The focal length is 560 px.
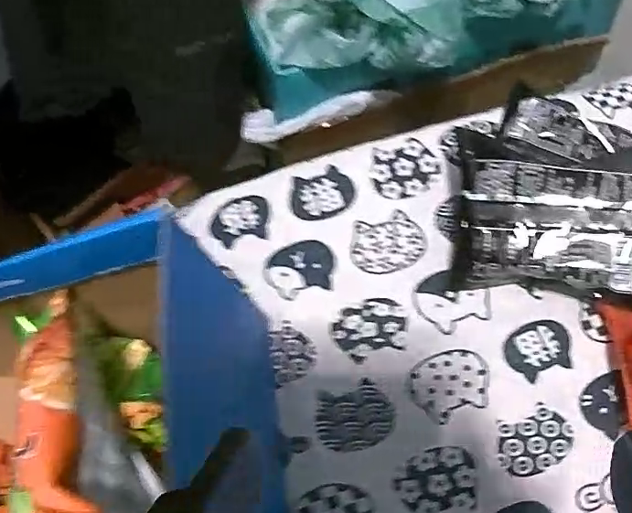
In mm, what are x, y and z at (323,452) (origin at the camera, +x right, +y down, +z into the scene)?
(1, 92, 256)

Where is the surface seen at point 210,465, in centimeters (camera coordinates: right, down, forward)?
(-2.1, 3.8, 9.9)

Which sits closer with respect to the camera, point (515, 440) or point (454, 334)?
point (515, 440)

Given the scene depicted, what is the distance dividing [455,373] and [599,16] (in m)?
0.391

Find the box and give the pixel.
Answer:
(229, 418)

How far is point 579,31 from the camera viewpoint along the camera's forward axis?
45.7 centimetres

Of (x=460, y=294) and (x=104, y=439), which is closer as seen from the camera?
(x=104, y=439)

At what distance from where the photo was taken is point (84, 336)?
218 mm

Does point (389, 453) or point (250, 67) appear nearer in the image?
point (389, 453)

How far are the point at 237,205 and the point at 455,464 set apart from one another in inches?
7.47

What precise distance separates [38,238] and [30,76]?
0.421 metres

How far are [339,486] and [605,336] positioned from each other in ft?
0.534

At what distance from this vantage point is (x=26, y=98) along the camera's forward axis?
492mm

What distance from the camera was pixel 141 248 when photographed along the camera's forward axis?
0.207m

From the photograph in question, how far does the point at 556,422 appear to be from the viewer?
0.255 metres

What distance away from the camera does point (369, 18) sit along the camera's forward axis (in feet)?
1.225

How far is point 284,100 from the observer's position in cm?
42.8

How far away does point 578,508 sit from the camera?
230 mm
